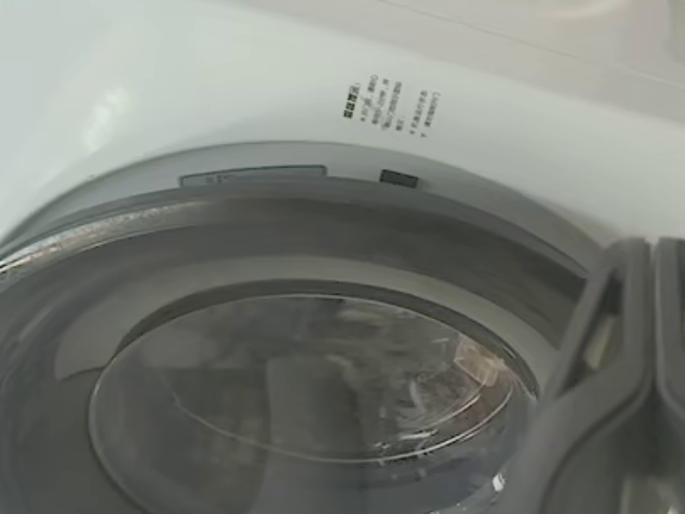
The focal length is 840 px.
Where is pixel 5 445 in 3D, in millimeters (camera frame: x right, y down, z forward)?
(-199, 115, 618)

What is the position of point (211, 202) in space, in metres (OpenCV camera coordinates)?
(-0.064, -0.029, 0.467)

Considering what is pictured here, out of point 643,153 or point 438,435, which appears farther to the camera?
point 438,435

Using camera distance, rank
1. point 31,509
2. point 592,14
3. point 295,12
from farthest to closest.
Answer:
point 31,509, point 592,14, point 295,12

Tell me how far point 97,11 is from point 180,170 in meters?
0.088

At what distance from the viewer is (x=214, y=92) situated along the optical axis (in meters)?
0.477

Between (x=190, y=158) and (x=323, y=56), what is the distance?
9.3cm

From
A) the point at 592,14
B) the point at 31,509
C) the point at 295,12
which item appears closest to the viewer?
the point at 295,12

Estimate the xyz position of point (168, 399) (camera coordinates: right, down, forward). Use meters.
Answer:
(-0.110, 0.093, 0.632)

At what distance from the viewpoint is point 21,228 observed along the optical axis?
21.38 inches

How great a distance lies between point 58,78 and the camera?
1.581 feet

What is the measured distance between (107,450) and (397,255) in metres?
0.287

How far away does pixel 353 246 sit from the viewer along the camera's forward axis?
0.479 m

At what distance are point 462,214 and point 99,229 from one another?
0.593ft

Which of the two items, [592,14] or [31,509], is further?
[31,509]

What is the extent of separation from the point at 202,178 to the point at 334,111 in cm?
7.5

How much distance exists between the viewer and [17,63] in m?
0.480

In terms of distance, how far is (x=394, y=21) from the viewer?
0.466 meters

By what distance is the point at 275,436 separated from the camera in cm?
69.8

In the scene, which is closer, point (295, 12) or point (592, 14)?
point (295, 12)

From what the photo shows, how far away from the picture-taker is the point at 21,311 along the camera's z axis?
1.727 feet

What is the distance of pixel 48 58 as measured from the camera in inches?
18.75

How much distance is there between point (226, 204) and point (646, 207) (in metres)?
0.235
